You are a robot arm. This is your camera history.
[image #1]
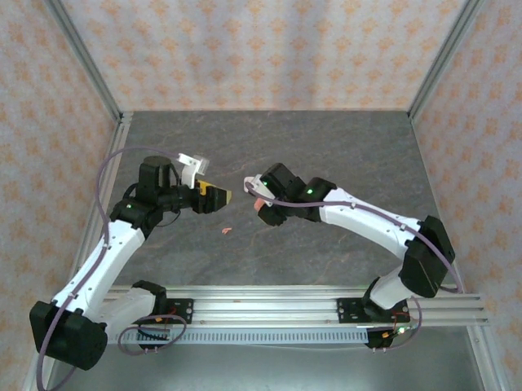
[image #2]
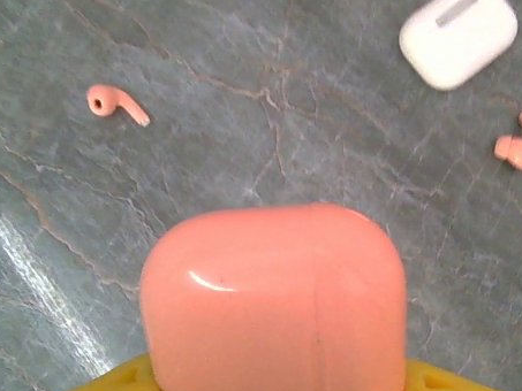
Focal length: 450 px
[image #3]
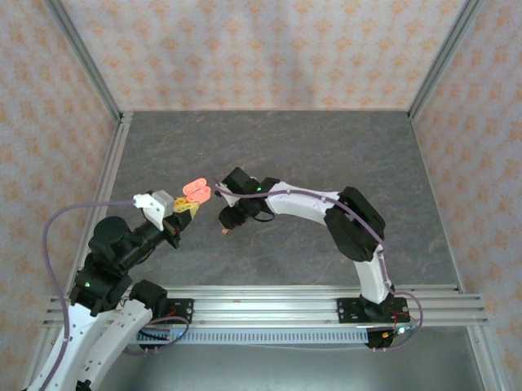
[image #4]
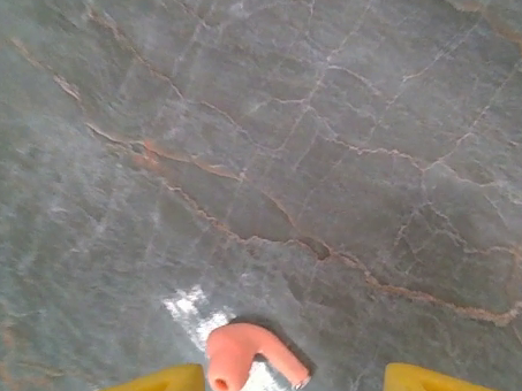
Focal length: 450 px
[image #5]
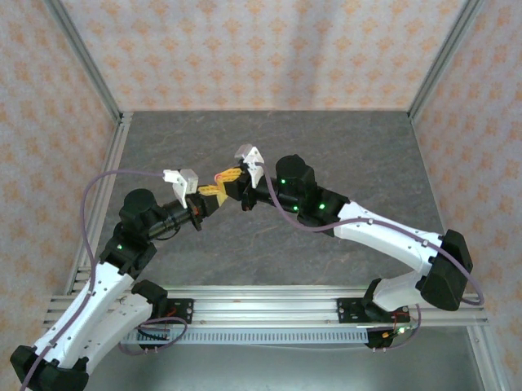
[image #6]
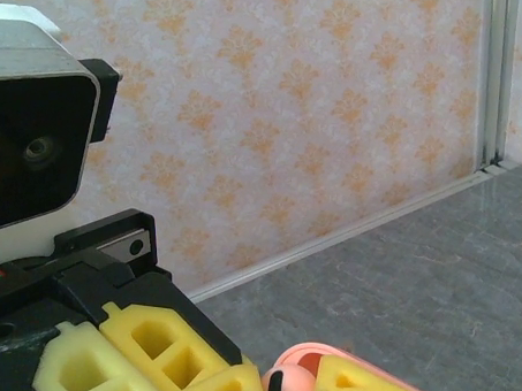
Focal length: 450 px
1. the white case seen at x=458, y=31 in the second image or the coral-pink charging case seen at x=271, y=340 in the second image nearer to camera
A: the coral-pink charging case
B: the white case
A: the coral-pink charging case
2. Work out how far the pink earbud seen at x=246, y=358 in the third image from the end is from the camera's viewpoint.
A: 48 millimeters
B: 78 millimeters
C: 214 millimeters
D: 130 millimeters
D: 130 millimeters
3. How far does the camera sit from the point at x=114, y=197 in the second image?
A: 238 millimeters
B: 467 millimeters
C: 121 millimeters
A: 238 millimeters
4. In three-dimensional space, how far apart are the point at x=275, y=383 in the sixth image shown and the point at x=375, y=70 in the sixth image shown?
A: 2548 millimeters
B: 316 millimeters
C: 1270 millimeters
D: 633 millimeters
D: 633 millimeters
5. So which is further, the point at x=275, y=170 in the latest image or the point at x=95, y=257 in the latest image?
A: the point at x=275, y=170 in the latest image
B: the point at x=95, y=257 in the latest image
A: the point at x=275, y=170 in the latest image
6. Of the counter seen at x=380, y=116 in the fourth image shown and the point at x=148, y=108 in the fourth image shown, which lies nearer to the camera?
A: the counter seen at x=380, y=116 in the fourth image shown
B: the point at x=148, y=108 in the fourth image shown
A: the counter seen at x=380, y=116 in the fourth image shown
